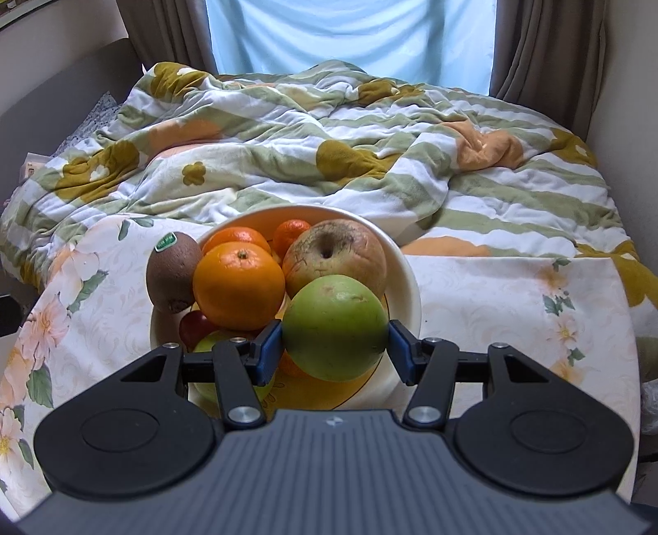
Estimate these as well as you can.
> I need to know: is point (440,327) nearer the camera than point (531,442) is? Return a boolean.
false
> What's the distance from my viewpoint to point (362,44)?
43.2 in
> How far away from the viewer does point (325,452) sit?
1.8 in
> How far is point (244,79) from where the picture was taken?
42.4 in
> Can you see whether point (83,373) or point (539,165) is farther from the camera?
point (539,165)
